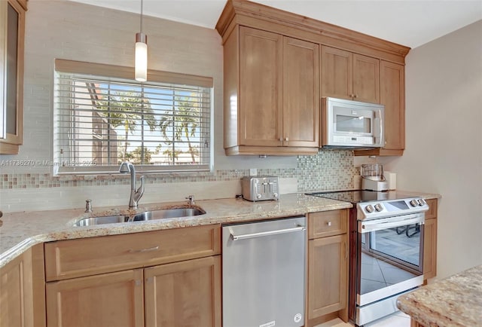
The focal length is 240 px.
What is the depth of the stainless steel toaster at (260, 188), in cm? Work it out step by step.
Endpoints: (241, 188), (279, 188)
True size ≈ 32.2 cm
Size in the image = 279 - 241 = 38 px
Depth = focal length × true size / size in the image = 240 × 32.2 / 38 = 203.4 cm
